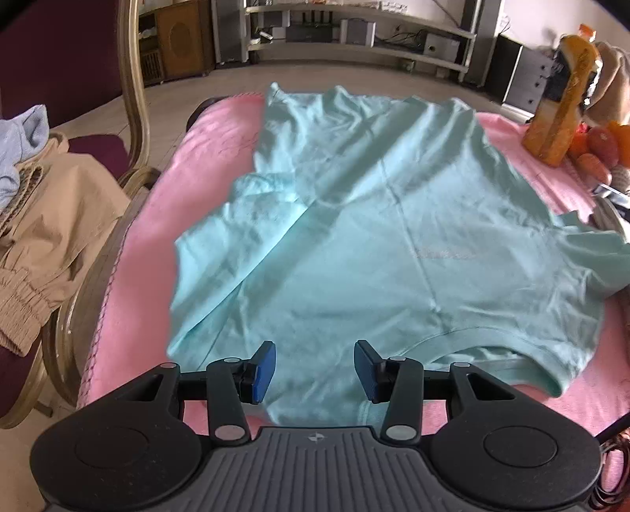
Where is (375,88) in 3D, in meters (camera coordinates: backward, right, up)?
(-1.432, 0.341, 1.116)

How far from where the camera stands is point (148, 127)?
1.033ft

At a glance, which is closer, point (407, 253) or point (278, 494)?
point (278, 494)

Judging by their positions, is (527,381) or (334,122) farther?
(334,122)

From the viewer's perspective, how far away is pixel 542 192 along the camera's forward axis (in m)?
0.32

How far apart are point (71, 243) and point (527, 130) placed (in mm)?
658

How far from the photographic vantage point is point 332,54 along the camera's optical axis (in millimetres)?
1700

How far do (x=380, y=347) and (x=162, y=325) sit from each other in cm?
15.0

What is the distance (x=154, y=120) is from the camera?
117.5cm

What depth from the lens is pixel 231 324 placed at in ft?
0.60

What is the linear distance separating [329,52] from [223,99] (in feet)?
6.21

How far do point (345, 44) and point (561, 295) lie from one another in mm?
2068

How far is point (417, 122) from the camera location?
1.159 ft

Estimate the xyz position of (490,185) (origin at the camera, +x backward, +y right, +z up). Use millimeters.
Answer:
(-296, 208, 114)

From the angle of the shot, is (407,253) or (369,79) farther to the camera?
(369,79)

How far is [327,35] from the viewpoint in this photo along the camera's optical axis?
1.53 metres

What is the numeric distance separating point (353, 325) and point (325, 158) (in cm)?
19.4

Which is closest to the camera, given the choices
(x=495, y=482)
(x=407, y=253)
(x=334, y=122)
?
(x=495, y=482)

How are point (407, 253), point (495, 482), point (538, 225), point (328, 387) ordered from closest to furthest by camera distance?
point (495, 482) → point (328, 387) → point (407, 253) → point (538, 225)

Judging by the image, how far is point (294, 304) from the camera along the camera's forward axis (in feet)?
0.63

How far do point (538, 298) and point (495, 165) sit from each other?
0.20 metres

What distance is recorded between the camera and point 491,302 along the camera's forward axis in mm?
202

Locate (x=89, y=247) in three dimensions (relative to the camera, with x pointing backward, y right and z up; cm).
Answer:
(-18.2, -18.2, 2.6)
